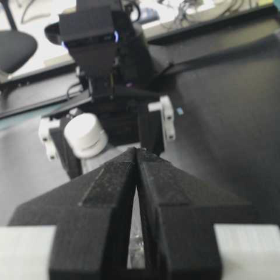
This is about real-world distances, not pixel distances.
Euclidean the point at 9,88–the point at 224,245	90 cm
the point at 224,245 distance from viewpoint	7 cm
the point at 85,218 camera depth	8 cm
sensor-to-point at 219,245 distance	8 cm
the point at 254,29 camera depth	81 cm
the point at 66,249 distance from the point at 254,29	82 cm
